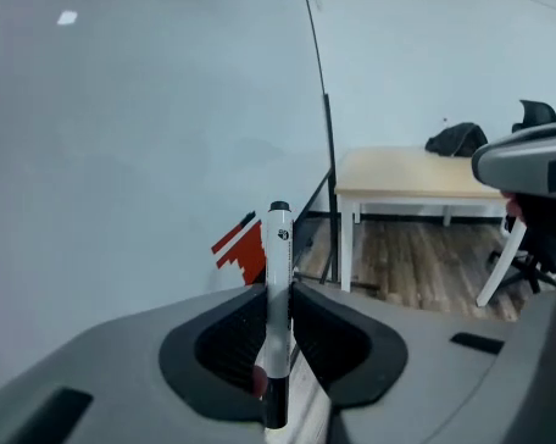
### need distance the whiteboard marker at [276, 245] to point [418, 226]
193.8 cm or so.

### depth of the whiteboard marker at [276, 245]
The depth is 12.3 cm.

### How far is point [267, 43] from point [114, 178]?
About 34.8 cm apart.

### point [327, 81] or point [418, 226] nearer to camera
That's point [327, 81].

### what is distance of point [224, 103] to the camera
Roughly 19.1 cm.

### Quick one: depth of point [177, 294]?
I'd estimate 17.3 cm.

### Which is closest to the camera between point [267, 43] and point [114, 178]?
Point [114, 178], it seems.

